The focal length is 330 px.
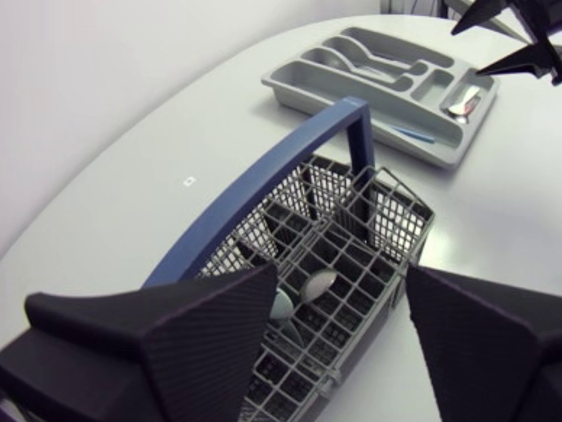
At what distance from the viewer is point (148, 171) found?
54.1cm

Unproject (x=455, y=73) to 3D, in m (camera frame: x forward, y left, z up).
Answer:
(0.493, -0.308, 0.249)

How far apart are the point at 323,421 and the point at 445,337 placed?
261 millimetres

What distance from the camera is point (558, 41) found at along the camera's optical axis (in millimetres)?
620

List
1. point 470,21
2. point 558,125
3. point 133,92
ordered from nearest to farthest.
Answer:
point 470,21, point 558,125, point 133,92

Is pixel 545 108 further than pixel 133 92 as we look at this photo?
No

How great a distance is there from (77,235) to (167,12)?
48.1 cm

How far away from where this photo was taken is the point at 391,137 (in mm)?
424

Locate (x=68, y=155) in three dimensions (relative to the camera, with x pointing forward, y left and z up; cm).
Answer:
(57.2, 44.7, 10.1)

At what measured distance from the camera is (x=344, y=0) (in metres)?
0.970

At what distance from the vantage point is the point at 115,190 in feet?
1.745

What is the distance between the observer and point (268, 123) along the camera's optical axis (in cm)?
55.3

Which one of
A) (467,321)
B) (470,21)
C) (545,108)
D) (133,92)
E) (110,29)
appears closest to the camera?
(467,321)

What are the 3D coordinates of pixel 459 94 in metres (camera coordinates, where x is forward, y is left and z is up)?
(0.506, -0.321, 0.211)

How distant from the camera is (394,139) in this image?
424 millimetres

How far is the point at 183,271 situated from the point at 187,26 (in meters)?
0.683

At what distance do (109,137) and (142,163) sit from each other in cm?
16.1

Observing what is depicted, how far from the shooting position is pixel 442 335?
7.4cm

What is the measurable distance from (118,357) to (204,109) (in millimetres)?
632

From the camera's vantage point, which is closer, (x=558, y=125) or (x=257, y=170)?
(x=257, y=170)

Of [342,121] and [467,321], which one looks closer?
[467,321]

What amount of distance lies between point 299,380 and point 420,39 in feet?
2.554

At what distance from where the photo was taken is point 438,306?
0.251 ft
